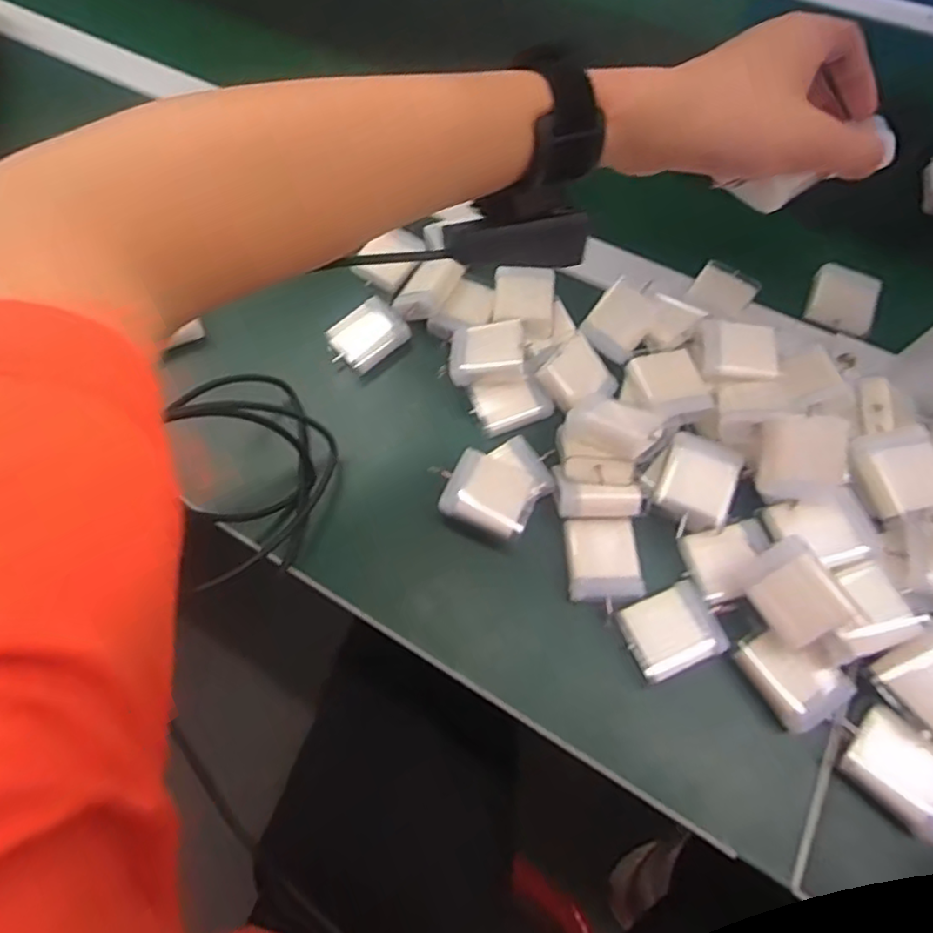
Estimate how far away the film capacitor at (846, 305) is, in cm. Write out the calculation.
Edges: (810, 290), (876, 310)
Actual size ≈ 5.0 cm
Size in the image = √((876 - 810)² + (310 - 290)²) = 69 px
Focal length ≈ 630 px
Depth = focal length × actual size / size in the image = 630 × 5.0 / 69 = 45.7 cm
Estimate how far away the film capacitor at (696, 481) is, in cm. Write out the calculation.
Edges: (715, 443), (687, 529)
Actual size ≈ 5.5 cm
Size in the image = √((715 - 687)² + (529 - 443)²) = 90 px
Depth = focal length × actual size / size in the image = 630 × 5.5 / 90 = 38.5 cm
